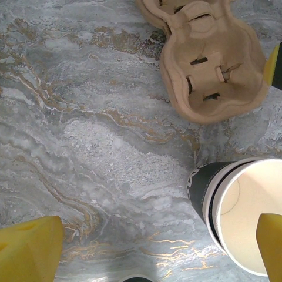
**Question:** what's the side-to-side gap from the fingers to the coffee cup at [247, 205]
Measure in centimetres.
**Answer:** right by 10.1

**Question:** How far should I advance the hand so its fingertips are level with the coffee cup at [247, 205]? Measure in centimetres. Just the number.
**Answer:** 13.6

